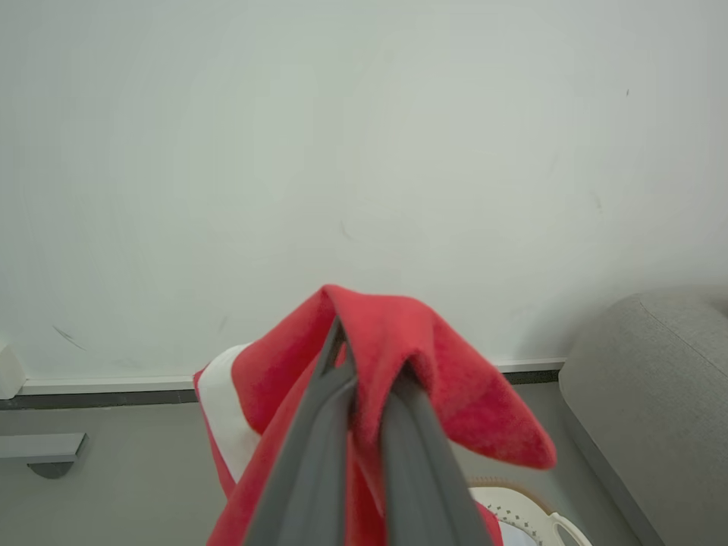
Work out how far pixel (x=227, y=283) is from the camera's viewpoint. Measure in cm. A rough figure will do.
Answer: 61 cm
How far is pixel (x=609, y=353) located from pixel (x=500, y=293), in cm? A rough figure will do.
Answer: 20 cm
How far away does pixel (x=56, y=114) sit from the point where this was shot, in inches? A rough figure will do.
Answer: 18 in
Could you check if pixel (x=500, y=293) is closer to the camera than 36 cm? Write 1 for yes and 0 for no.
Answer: 0
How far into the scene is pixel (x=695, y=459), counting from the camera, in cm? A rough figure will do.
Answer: 44 cm
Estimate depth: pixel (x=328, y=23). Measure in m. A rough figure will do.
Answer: 0.45 m
